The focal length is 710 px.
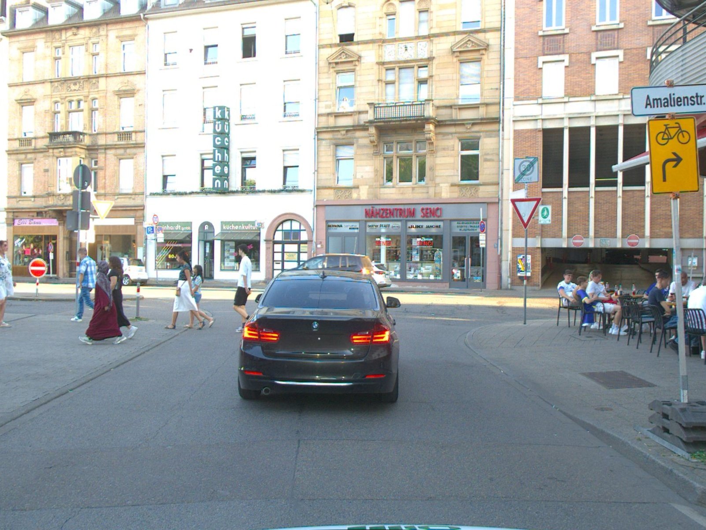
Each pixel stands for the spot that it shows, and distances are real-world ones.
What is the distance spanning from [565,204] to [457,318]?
19.2m

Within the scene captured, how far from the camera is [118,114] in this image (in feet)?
152

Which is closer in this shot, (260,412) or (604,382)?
(260,412)

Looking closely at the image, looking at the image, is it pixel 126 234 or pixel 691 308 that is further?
pixel 126 234

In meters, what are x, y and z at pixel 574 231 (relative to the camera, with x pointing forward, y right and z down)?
(36.23, 11.35, -1.65)

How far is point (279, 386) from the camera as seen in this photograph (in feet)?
23.2

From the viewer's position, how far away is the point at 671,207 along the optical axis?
34555 millimetres

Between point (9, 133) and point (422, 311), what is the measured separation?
39.8 metres

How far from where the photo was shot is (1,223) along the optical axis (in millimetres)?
49894

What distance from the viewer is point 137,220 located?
150ft

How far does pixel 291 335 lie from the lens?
703 cm

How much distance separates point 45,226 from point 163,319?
1320 inches

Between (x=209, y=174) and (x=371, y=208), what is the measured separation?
11267 mm

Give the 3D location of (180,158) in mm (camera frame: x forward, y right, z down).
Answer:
(44502, -10712, -6311)

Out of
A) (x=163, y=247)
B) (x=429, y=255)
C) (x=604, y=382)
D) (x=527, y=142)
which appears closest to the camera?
(x=604, y=382)

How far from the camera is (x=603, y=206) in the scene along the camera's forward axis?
35702 mm

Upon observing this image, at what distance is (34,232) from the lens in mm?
48790

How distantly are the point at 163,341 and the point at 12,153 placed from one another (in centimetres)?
4136

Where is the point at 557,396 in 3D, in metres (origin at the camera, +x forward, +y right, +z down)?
(8.73, 2.52, 1.54)

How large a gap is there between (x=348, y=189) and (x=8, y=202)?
83.1ft

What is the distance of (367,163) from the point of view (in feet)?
131

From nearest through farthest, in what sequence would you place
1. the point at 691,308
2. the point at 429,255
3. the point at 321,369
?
the point at 321,369 < the point at 691,308 < the point at 429,255

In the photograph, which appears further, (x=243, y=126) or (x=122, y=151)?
(x=122, y=151)
